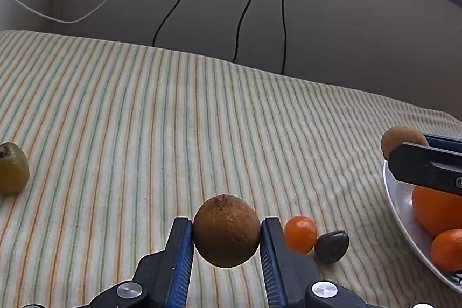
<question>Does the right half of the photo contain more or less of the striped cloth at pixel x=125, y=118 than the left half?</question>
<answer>Less</answer>
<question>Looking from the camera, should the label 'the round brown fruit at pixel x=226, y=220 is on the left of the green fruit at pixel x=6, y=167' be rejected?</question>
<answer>Yes</answer>
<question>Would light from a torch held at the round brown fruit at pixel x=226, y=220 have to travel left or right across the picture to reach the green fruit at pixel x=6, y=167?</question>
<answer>Left</answer>
